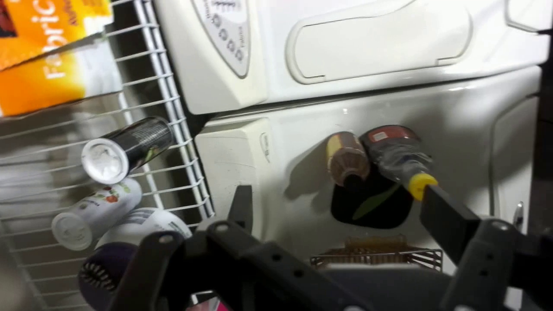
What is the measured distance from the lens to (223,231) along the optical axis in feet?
0.372

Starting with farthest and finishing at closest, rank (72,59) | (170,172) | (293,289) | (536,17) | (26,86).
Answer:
(536,17) → (170,172) → (72,59) → (26,86) → (293,289)

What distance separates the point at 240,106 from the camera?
1.832 ft

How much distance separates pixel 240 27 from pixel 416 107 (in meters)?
0.361

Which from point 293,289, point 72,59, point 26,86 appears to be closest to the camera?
point 293,289

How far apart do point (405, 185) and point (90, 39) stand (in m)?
0.403

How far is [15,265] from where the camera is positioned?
0.470 m

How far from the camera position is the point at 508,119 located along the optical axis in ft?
2.005

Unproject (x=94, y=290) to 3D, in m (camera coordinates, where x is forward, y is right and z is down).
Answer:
(0.307, -0.178, 0.129)

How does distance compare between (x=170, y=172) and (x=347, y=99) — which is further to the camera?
(x=347, y=99)

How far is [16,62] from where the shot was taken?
217 mm

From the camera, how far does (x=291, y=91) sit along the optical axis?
2.040ft

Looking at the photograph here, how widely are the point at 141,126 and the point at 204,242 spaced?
238 mm

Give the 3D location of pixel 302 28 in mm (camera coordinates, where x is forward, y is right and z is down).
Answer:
(580, 43, -237)

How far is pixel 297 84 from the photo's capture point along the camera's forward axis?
615mm

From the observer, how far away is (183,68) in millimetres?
514

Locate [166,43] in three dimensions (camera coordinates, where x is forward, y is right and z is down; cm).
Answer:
(49.3, -17.4, -17.8)

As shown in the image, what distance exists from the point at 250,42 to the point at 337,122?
8.82 inches

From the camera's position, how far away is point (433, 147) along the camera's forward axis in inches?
24.85

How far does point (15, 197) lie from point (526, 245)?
598 millimetres

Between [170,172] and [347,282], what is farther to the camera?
[170,172]

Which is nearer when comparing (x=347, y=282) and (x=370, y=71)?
(x=347, y=282)

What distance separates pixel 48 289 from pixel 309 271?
562mm
